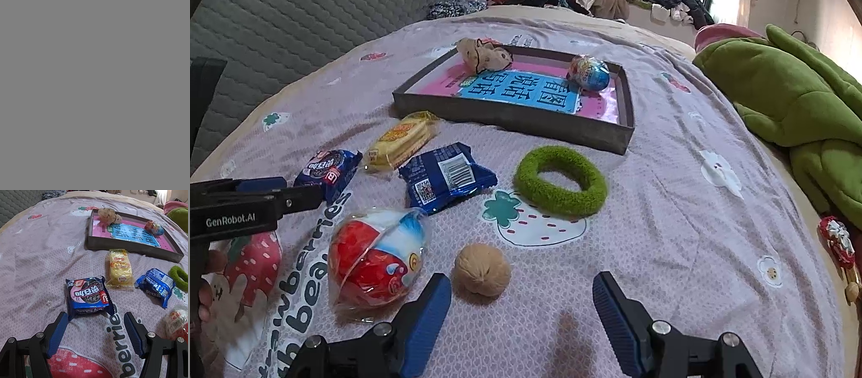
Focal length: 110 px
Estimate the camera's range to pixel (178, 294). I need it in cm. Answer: about 17 centimetres
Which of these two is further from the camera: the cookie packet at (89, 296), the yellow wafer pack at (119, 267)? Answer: the yellow wafer pack
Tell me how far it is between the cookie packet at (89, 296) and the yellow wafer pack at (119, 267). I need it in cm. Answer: about 8 centimetres
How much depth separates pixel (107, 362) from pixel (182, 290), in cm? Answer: about 8 centimetres
